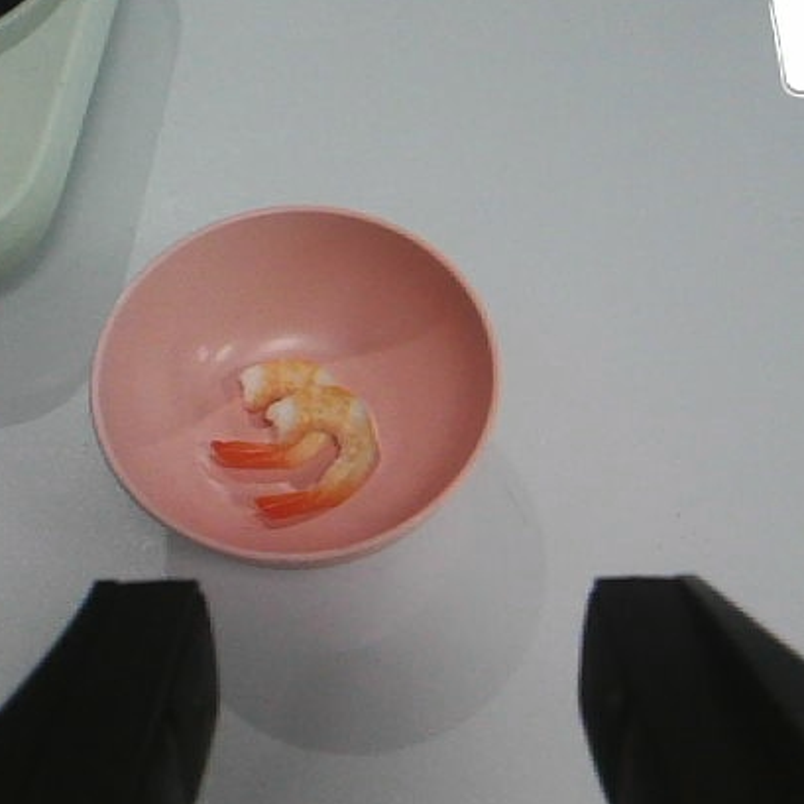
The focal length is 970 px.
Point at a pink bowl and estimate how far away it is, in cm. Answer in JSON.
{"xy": [339, 289], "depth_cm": 36.9}
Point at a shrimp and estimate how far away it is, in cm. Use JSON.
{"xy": [331, 411], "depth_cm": 35.7}
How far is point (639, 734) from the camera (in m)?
0.092
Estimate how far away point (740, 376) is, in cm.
39.2
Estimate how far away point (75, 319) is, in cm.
39.9
